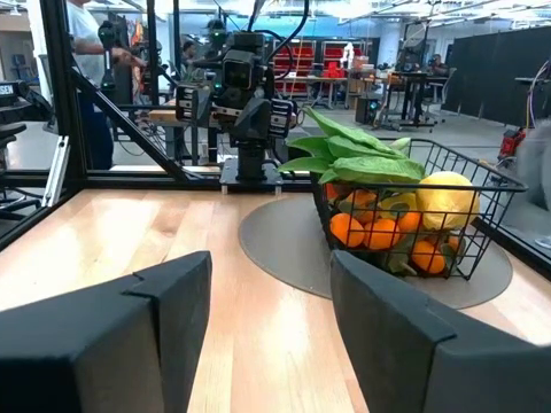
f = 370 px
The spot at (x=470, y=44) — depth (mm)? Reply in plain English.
The spot at (x=470, y=44) sits about 4377 mm away.
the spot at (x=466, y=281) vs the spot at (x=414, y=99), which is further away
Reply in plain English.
That's the spot at (x=414, y=99).
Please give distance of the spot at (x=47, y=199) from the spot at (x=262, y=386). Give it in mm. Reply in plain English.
About 529 mm.
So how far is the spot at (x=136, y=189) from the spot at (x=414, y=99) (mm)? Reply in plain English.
Somewhere around 4326 mm.
